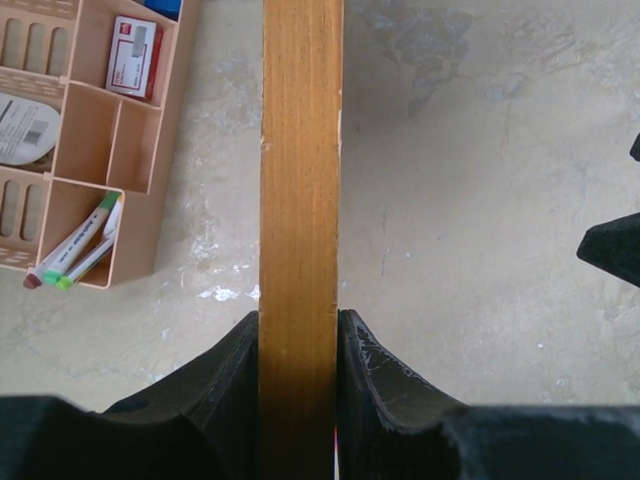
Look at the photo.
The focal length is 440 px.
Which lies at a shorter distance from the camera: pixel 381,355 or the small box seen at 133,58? pixel 381,355
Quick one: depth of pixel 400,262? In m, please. 0.439
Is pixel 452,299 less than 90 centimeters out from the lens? Yep.
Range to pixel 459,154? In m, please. 0.434
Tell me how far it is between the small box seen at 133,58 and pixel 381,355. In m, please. 0.403
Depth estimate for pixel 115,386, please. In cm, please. 45.4
